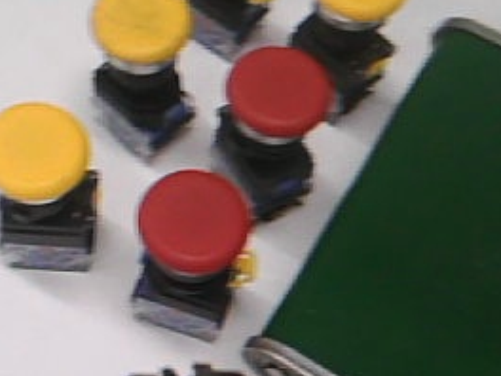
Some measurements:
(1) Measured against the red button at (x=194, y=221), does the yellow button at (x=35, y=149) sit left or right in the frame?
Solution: left
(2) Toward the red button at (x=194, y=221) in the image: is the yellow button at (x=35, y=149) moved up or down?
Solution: down
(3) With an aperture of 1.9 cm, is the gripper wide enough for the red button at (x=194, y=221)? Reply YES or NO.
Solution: NO
